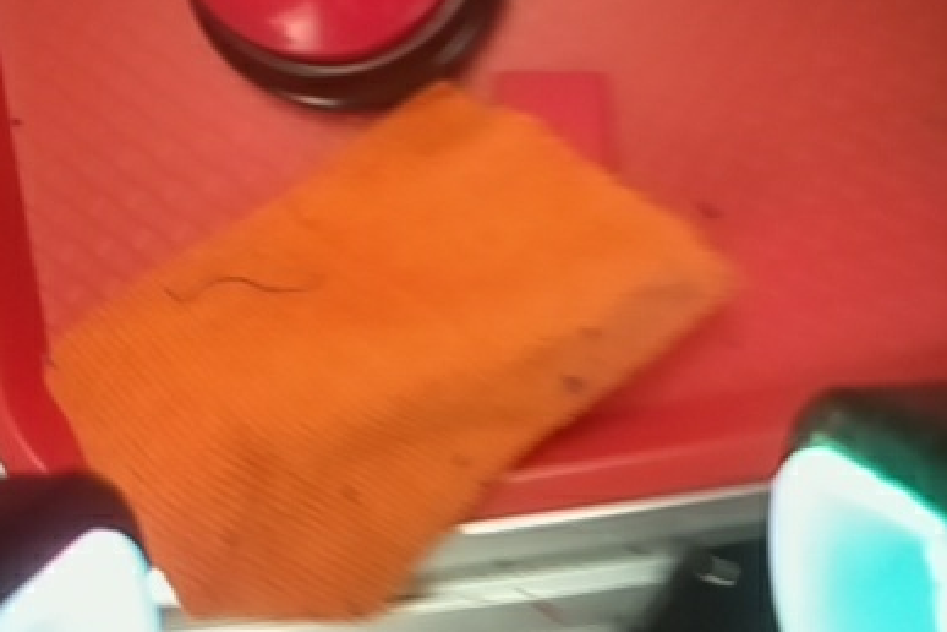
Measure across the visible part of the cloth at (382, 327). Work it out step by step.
True size ≈ 9.2 cm
Endpoints: (290, 190), (491, 488)
Size in the image = √((491 − 290)² + (488 − 190)²) = 359 px
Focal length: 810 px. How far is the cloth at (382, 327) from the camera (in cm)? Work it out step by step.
Distance from the camera = focal length × true size / size in the image = 810 × 9.2 / 359 = 20.8 cm
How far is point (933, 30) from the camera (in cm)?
20.7
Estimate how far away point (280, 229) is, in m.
0.211
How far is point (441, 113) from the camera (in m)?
0.208
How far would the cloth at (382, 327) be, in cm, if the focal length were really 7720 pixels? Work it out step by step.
Distance from the camera = focal length × true size / size in the image = 7720 × 9.2 / 359 = 197.8 cm
